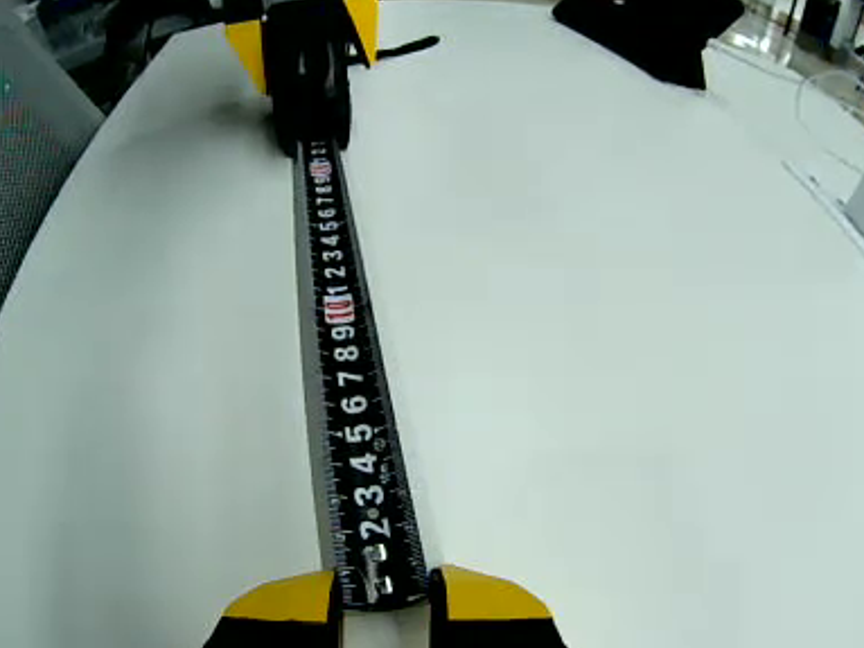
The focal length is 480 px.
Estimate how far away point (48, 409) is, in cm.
16.2
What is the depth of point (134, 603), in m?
0.120
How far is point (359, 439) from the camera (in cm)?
14.4
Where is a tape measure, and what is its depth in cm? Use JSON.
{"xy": [366, 506], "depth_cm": 12.9}
